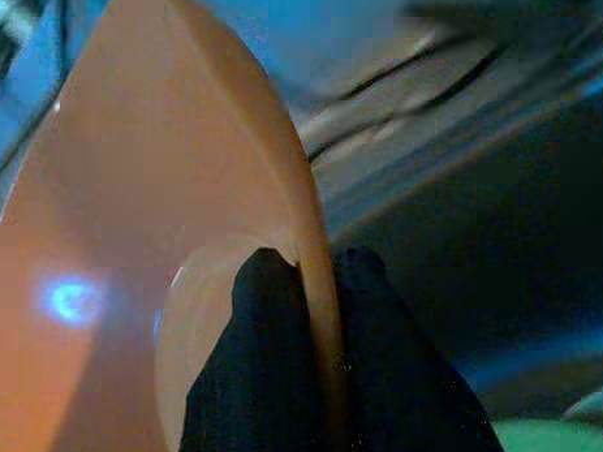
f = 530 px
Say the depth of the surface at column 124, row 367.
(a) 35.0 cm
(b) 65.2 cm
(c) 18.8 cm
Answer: c
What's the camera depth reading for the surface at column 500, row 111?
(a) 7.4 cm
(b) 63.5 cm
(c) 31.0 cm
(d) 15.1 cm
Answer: c
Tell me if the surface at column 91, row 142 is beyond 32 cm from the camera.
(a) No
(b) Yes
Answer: a
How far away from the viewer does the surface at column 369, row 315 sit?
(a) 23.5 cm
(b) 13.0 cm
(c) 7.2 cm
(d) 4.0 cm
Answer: c
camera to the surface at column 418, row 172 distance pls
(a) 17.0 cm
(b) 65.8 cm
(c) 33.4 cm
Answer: c
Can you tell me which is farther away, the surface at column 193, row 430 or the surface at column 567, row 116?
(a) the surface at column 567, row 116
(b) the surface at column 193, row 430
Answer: a
